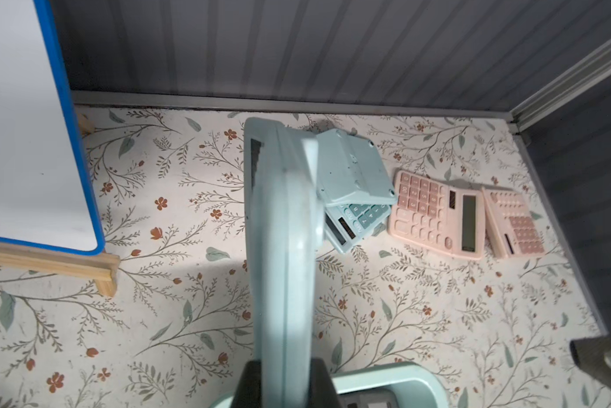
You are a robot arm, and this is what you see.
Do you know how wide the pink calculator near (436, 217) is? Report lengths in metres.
0.142
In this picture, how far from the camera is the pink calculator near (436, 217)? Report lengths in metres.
0.477
